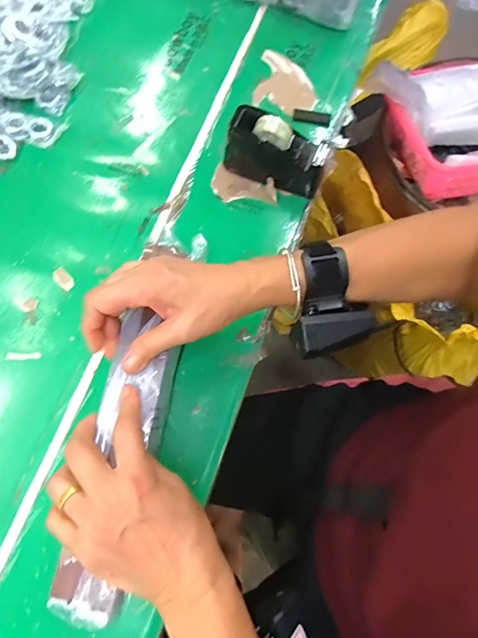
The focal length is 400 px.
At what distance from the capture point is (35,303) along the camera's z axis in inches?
17.01

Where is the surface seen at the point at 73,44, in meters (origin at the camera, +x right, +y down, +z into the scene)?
(-0.215, -0.356, 0.520)

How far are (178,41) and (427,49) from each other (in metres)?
0.674

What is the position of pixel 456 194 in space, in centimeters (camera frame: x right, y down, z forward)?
(35.6, -20.4, 65.6)

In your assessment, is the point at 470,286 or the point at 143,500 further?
the point at 470,286

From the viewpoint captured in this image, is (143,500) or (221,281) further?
(221,281)

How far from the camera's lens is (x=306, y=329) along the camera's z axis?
1.065ft

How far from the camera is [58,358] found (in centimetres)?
41.8

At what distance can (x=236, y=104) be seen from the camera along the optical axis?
507 mm

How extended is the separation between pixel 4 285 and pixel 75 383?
0.137 metres

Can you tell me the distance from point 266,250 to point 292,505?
31.9cm

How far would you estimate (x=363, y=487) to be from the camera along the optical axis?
14.06 inches

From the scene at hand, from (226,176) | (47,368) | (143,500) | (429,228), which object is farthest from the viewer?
(226,176)

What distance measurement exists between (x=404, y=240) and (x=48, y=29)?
1.665 ft

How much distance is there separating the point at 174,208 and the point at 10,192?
189mm

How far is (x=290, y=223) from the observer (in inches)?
18.25

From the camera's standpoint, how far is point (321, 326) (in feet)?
1.081

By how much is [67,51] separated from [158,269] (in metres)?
0.401

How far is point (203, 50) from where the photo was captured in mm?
526

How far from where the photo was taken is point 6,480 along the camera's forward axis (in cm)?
38.4

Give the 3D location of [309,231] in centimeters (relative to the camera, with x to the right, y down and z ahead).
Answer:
(12.7, -15.7, 72.5)

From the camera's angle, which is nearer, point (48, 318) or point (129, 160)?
point (48, 318)

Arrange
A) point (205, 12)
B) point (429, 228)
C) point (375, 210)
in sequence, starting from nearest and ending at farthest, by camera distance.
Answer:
point (429, 228)
point (205, 12)
point (375, 210)
